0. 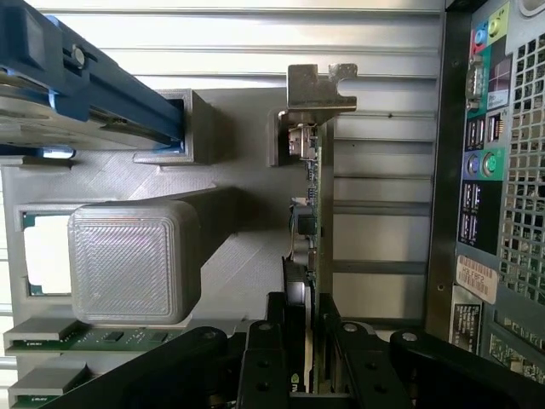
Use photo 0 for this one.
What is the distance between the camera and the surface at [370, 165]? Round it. Approximately 0.22m.
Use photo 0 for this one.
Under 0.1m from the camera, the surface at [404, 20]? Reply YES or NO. NO.
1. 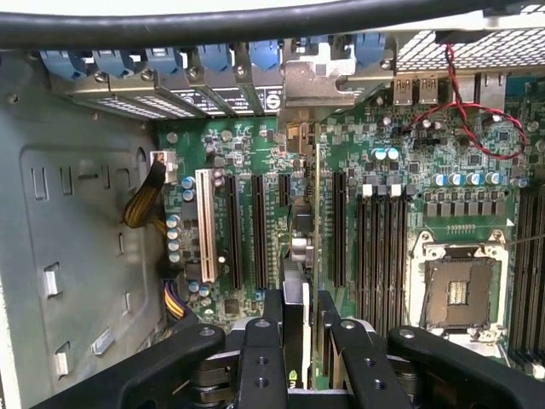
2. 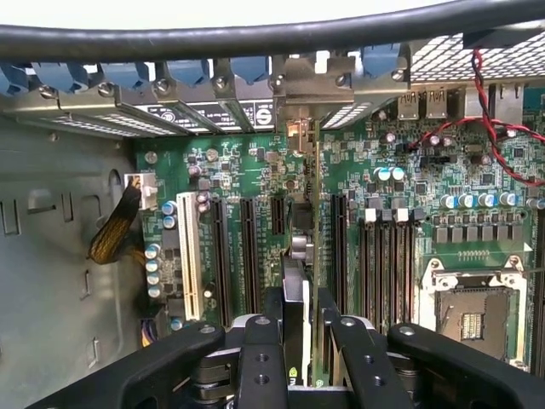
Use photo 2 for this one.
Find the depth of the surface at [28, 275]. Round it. Approximately 0.14m.
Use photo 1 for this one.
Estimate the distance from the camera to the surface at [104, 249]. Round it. Approximately 0.19m.
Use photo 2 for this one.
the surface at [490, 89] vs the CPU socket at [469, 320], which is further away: The CPU socket at [469, 320].
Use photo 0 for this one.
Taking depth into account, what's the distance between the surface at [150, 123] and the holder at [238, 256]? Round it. Approximately 0.11m.
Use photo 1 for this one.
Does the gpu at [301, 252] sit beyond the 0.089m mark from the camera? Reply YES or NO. YES.
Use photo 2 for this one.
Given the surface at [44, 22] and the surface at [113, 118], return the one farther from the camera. The surface at [113, 118].
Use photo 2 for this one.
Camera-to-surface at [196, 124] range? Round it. Approximately 0.18m.
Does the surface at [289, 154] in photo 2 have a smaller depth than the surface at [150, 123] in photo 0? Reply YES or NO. NO.
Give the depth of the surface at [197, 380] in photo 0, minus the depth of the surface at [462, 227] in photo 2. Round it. -0.13m.
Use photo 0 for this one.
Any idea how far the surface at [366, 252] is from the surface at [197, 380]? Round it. Approximately 0.16m.
